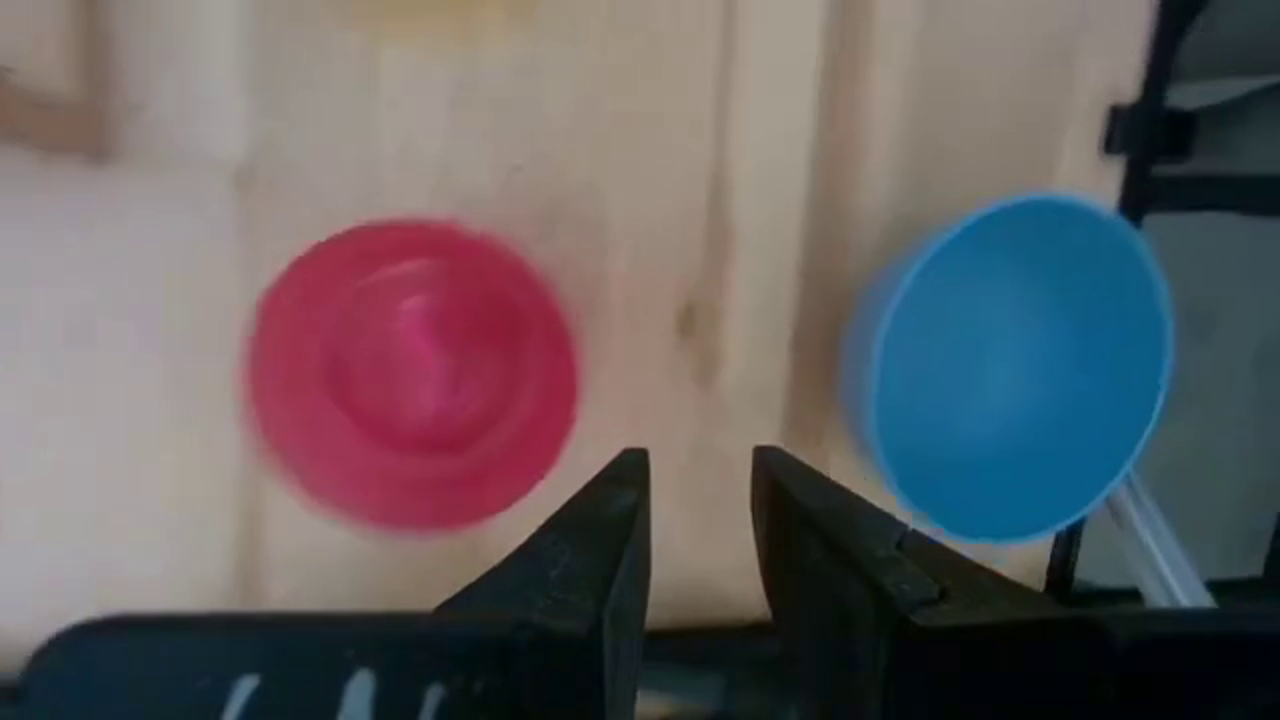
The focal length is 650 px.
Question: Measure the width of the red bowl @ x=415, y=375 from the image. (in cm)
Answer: 13.6 cm

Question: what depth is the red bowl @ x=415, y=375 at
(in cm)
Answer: 27.9 cm

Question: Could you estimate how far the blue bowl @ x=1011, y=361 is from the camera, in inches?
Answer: 13.8 in

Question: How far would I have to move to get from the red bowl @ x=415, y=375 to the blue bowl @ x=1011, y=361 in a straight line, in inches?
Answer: 12.1 in

